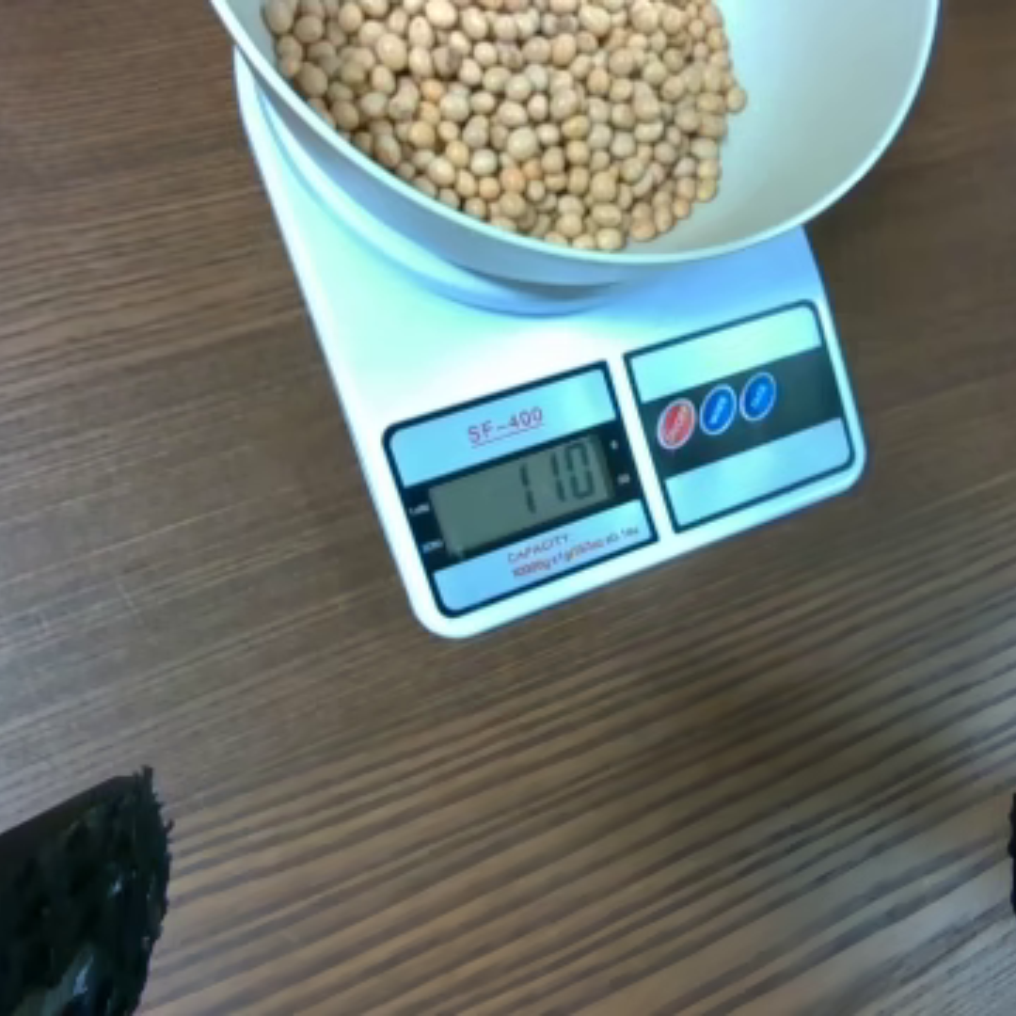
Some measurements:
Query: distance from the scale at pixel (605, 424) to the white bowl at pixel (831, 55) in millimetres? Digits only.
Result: 113
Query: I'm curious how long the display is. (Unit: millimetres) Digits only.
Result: 50
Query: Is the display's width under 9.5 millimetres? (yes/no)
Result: no
